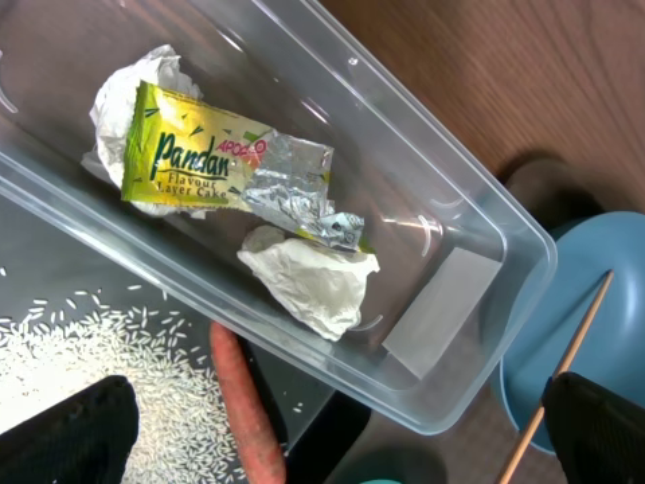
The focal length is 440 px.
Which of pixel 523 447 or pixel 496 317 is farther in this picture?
pixel 523 447

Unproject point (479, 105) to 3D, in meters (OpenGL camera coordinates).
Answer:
(0.119, 0.103, -0.325)

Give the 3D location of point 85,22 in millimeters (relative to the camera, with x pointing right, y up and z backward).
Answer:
(-129, 120, -240)

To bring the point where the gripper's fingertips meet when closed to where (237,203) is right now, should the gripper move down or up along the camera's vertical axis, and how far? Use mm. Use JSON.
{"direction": "up", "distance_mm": 55}

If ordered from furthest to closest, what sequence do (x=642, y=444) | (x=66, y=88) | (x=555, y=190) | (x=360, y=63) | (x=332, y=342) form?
1. (x=555, y=190)
2. (x=332, y=342)
3. (x=66, y=88)
4. (x=360, y=63)
5. (x=642, y=444)

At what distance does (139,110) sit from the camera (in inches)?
8.25

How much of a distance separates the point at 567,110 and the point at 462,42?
11.4 cm

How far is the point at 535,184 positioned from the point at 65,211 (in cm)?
32.9

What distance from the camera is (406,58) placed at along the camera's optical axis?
0.988 feet

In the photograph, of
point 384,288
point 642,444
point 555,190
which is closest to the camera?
point 642,444

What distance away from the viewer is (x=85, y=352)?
0.867 feet

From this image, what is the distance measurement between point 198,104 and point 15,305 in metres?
0.15

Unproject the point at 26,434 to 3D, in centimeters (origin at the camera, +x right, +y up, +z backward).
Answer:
(-4.5, -3.0, -6.8)

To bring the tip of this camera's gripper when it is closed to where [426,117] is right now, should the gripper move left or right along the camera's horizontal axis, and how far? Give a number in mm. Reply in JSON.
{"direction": "right", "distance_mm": 48}

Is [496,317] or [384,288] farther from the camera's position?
[384,288]

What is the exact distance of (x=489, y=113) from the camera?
32.9cm

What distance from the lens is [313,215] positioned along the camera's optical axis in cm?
24.6

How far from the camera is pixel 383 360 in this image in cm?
30.6

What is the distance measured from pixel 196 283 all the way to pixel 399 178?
16.2cm

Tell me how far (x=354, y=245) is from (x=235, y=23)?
14.8 centimetres

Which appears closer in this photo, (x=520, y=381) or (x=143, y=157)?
(x=143, y=157)

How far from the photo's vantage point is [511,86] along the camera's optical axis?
33.2 centimetres

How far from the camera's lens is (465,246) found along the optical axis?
1.011 ft

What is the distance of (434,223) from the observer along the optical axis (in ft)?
1.07

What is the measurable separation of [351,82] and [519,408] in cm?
30.0

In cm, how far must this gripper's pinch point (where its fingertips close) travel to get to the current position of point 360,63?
15.6

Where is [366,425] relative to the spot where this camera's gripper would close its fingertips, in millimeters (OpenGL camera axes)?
(31, -104, -230)
